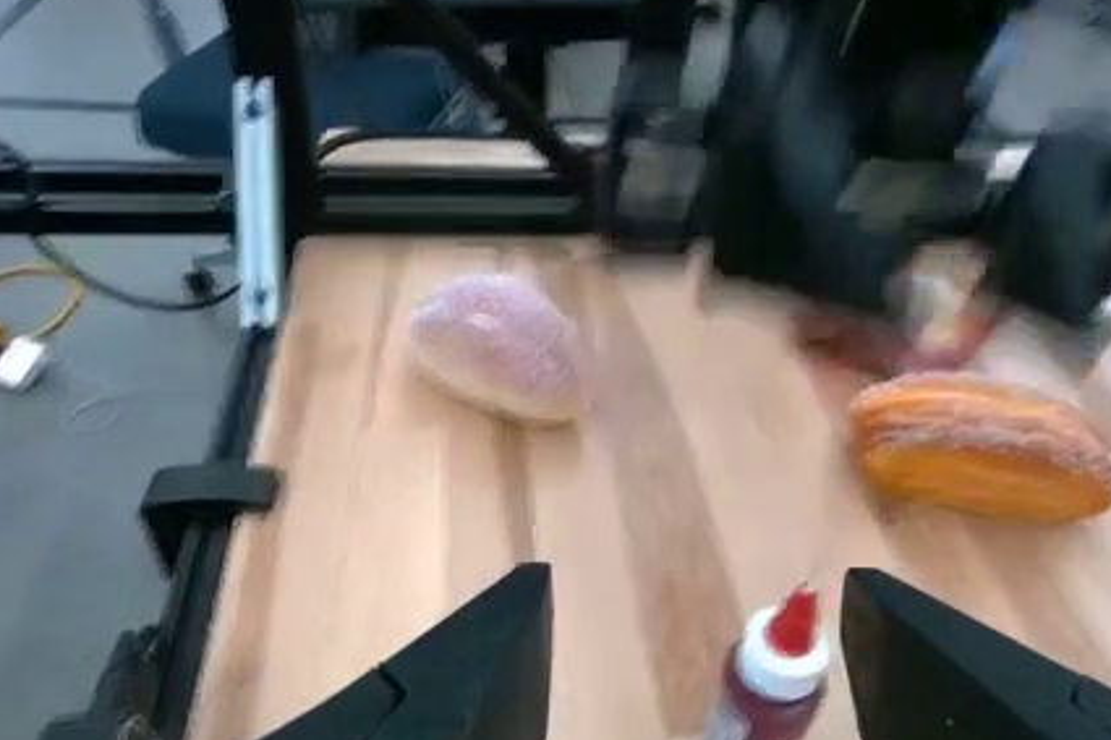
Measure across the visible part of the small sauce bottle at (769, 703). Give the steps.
Actual span ≈ 2.8 cm
Edge pixels: (725, 690), (811, 716)
Span in pixels = sqrt((811 - 725)^2 + (716 - 690)^2) = 90 px
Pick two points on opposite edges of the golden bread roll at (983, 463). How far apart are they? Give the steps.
Actual span ≈ 6.6 cm
Edge pixels: (975, 510), (997, 384)
Span in pixels = sqrt((997 - 975)^2 + (510 - 384)^2) = 128 px
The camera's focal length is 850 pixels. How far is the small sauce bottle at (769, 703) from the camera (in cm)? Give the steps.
Depth = focal length * actual span / span in pixels = 850 * 2.8 / 90 = 26.4 cm
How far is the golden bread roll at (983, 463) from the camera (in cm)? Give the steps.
Depth = focal length * actual span / span in pixels = 850 * 6.6 / 128 = 43.8 cm
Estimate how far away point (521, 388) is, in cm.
45.2
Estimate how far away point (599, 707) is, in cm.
35.1
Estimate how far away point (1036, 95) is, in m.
3.498
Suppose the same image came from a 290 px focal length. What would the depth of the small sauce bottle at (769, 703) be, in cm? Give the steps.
Depth = focal length * actual span / span in pixels = 290 * 2.8 / 90 = 9.0 cm
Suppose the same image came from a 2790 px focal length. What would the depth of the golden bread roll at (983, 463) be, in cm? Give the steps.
Depth = focal length * actual span / span in pixels = 2790 * 6.6 / 128 = 143.9 cm
